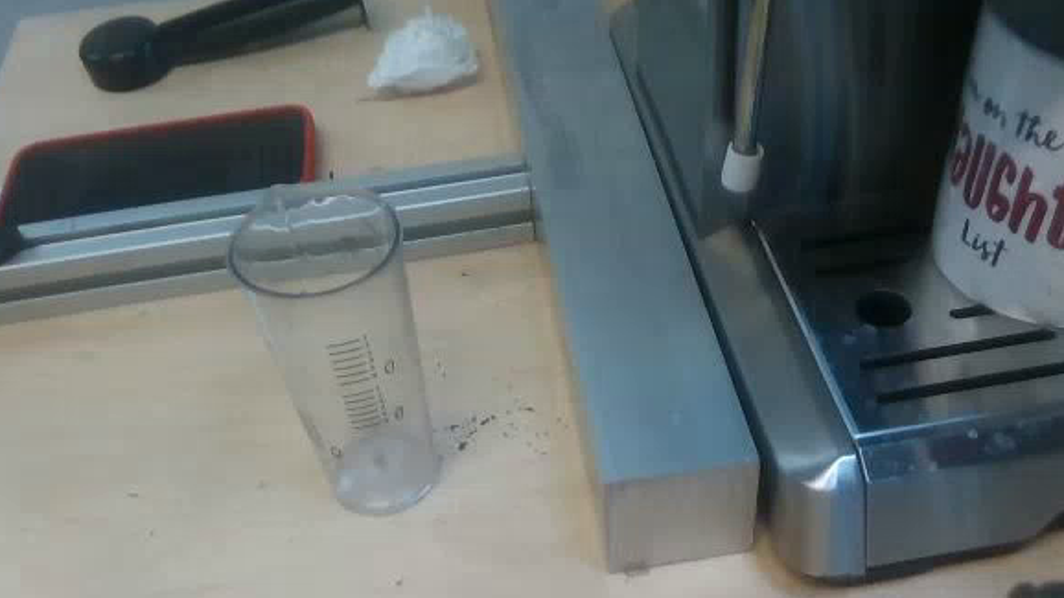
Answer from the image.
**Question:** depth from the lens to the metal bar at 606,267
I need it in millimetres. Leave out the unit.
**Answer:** 414

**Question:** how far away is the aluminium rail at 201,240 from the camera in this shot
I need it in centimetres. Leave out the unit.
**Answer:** 47.0

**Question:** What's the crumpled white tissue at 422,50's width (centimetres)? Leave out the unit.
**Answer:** 5.2

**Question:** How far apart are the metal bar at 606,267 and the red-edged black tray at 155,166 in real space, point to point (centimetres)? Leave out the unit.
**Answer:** 24.7

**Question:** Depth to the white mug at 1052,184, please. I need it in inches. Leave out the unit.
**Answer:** 13.0

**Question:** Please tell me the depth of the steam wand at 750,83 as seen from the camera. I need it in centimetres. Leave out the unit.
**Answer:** 37.0

